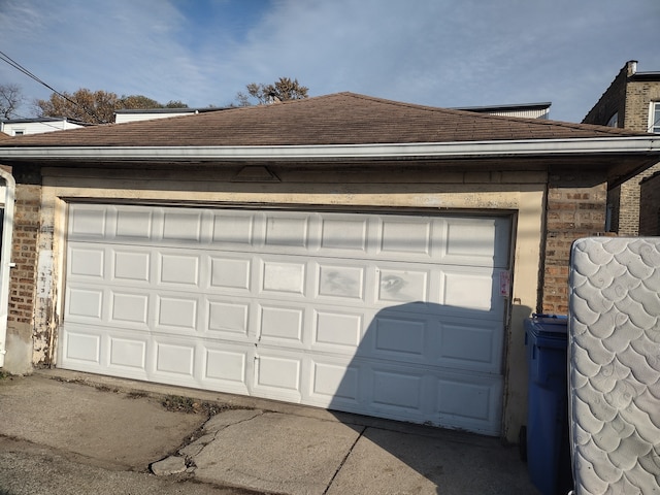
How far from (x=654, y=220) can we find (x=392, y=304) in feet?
45.6

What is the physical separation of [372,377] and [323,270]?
1.27m

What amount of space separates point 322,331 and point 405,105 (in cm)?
333

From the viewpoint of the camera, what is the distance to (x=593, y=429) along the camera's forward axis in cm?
298

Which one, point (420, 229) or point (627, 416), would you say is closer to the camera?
point (627, 416)

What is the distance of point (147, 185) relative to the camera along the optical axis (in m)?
5.97

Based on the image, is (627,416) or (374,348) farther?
(374,348)

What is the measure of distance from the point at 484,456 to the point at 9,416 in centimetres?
462

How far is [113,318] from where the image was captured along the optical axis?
243 inches

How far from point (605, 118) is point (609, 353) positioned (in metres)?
20.5

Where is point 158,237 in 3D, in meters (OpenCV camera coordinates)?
(-2.09, -0.12, 6.02)

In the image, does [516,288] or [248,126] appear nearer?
[516,288]

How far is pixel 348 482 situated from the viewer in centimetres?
388

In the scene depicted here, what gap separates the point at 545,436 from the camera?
12.2ft

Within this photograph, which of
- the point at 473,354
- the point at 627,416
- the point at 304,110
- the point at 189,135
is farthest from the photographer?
the point at 304,110

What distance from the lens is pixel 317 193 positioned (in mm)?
5391

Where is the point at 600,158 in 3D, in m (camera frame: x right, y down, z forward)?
(2.33, -0.77, 4.26)

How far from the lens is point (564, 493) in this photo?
12.2 feet

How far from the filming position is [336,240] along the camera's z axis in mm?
5426

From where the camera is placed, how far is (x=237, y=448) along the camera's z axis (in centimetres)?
443

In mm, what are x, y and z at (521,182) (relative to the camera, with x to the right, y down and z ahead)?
(1840, -630, 4754)

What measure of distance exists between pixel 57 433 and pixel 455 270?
4.13 m

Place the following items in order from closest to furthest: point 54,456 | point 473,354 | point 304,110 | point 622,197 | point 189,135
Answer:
point 54,456 → point 473,354 → point 189,135 → point 304,110 → point 622,197
